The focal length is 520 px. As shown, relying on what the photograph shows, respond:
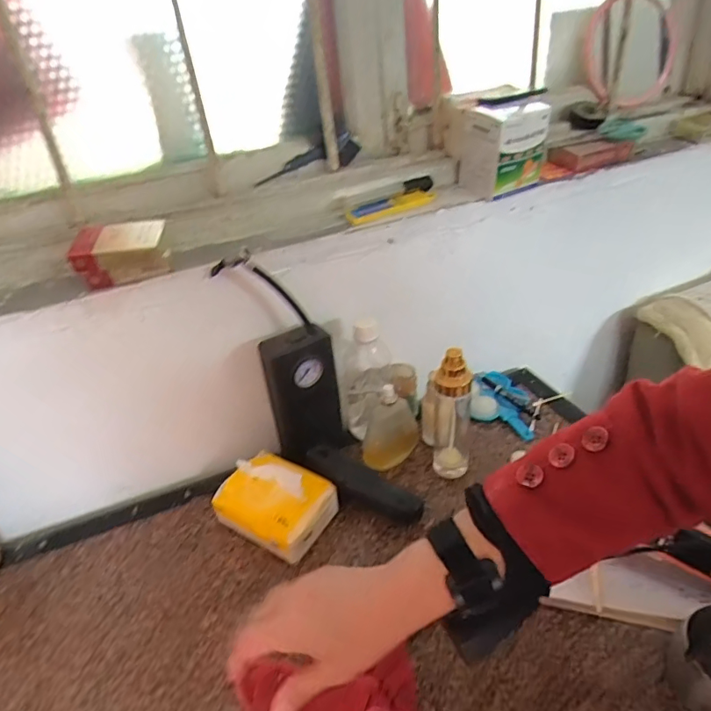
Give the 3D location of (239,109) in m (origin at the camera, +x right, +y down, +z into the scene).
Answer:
(-0.167, -0.353, 0.741)

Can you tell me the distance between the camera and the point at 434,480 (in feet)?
2.095

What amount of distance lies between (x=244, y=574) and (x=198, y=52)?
2.283ft

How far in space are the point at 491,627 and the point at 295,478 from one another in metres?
0.260

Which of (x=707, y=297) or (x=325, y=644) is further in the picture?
(x=707, y=297)

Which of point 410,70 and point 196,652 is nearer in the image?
point 196,652

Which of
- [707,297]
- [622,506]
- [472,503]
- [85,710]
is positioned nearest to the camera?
[622,506]

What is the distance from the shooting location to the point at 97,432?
64.1 centimetres

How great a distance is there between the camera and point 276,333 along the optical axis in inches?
25.64

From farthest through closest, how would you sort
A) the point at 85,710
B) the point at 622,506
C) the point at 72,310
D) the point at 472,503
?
the point at 72,310 > the point at 85,710 > the point at 472,503 > the point at 622,506

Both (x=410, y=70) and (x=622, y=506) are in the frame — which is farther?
(x=410, y=70)

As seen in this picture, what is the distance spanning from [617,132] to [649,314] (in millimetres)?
285

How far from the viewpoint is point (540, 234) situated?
2.527ft

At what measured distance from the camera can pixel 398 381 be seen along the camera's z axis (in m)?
0.712

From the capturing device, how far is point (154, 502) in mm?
647

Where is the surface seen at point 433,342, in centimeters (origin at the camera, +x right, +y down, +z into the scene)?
(12.1, -2.0, 80.7)

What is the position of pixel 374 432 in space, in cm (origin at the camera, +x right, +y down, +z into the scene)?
(2.3, 9.4, 63.6)

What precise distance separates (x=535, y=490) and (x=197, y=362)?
449mm

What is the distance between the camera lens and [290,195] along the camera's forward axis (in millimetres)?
663

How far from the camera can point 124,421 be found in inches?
25.64

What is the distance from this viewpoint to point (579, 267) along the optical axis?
87.2cm

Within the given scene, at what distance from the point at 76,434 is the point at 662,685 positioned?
0.652m

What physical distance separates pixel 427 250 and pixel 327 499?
338 mm
